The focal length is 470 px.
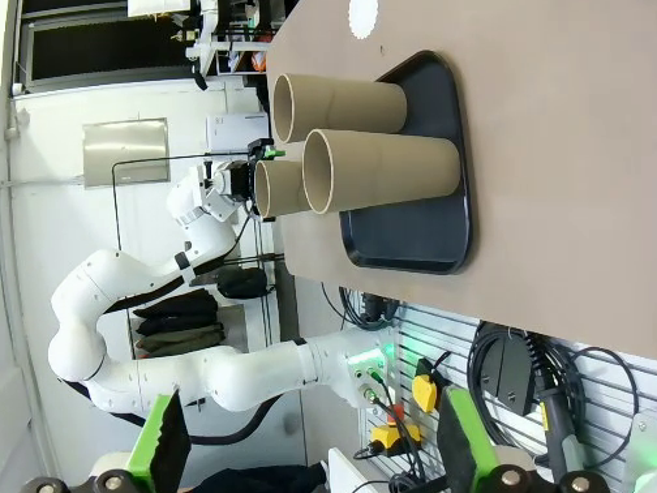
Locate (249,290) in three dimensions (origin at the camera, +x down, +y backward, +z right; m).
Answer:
(0.364, -3.918, -0.660)

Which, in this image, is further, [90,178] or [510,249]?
[90,178]

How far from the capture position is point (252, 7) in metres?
2.957

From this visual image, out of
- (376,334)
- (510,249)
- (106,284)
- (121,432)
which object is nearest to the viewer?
(510,249)

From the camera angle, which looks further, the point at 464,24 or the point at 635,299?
the point at 464,24

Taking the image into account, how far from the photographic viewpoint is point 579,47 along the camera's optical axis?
330mm

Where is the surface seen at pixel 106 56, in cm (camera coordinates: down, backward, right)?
(-187.3, -398.6, -211.4)

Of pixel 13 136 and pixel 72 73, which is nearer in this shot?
pixel 13 136

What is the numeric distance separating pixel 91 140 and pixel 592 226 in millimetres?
4273

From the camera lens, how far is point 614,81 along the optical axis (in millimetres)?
306

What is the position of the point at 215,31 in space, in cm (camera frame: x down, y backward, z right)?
(-145.5, -290.9, -73.7)

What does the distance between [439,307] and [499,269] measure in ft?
0.409

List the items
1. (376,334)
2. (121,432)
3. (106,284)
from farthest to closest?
(121,432), (376,334), (106,284)

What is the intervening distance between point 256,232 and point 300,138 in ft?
12.342

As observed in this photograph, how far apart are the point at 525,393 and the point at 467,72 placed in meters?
0.433

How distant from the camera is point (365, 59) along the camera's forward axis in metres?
0.674

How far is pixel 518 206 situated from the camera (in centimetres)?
43.1

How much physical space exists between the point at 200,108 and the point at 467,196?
4.101 metres

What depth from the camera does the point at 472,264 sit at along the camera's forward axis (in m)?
0.505

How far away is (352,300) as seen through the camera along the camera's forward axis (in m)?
1.100

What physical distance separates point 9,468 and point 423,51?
3.693 metres

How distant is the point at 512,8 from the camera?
1.277 feet

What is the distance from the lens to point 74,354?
2.578 ft
